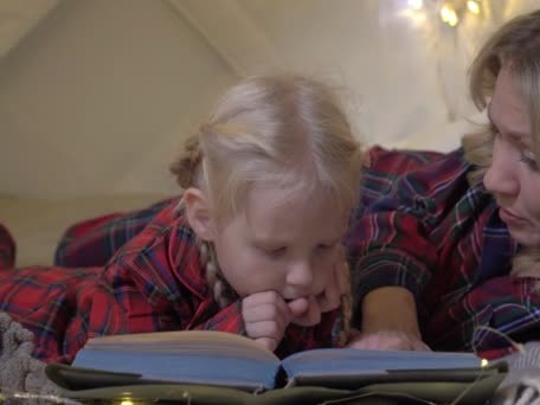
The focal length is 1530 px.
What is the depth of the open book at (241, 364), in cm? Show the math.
Edges: (49, 367), (488, 364)
Physical span ≈ 32.1 cm
Apparent span = sqrt((488 - 49)^2 + (367 - 364)^2) = 439 px
Depth = focal length * physical span / apparent span = 1530 * 32.1 / 439 = 111.9 cm
